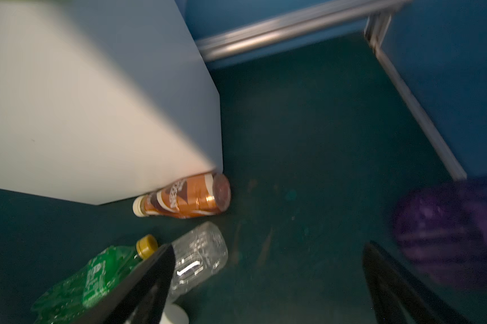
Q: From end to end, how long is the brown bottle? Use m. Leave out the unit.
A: 0.168
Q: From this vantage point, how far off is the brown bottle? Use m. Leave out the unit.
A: 0.274
